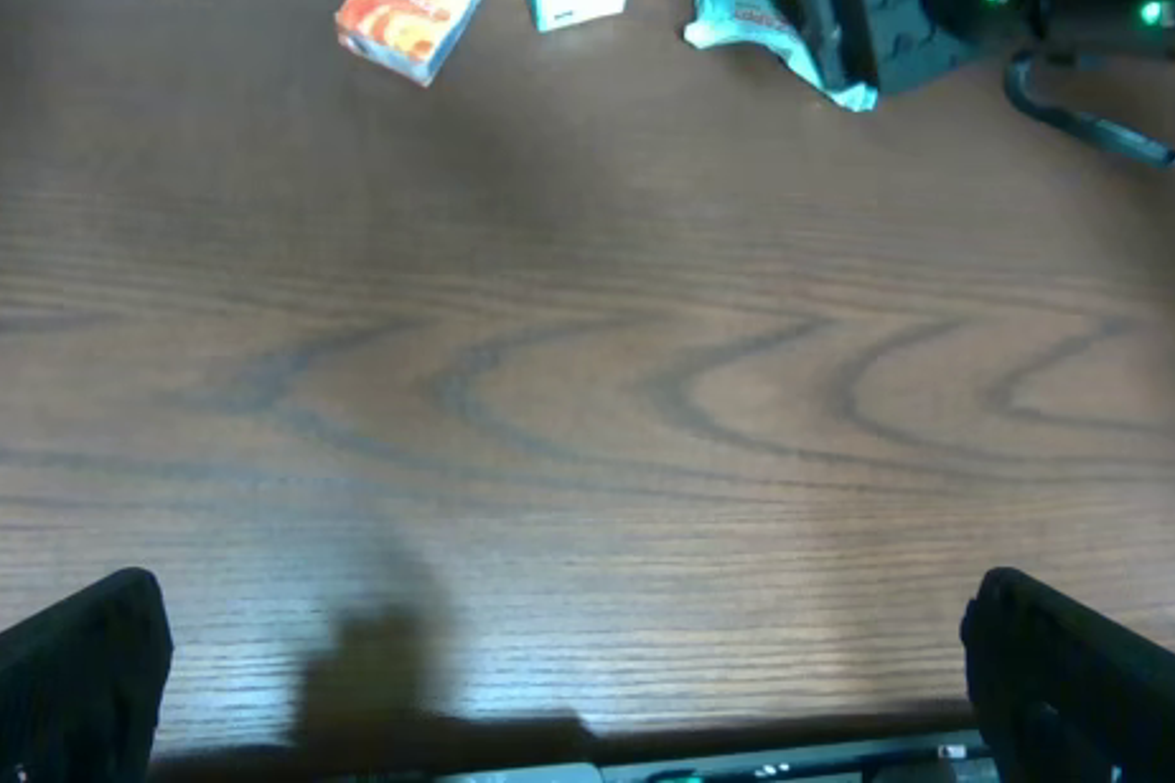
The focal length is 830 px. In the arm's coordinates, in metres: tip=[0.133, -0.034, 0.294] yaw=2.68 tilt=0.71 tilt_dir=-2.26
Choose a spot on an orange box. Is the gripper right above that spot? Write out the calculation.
Orange box: pixel (408, 8)
Going straight down, the gripper lands at: (427, 548)
Error right in the image ~ -0.023 m
Error up in the image ~ 0.262 m
Image right, in the arm's axes = (cos(yaw), sin(yaw)) = (cos(2.68), sin(2.68)) = (-0.895, 0.445)
Image up, in the arm's axes = (-sin(yaw), cos(yaw)) = (-0.445, -0.895)
Move = error right * image right + error up * image up = -0.023 * (-0.895, 0.445) + 0.262 * (-0.445, -0.895) = (-0.096, -0.245) m
Target = tip + move = (0.133, -0.034) + (-0.096, -0.245) = (0.037, -0.279) m
Length of the move = sqrt((-0.096)**2 + (-0.245)**2) = 0.263 m
Lined up (within 0.02 m)? 0.263 >= 0.02, so no
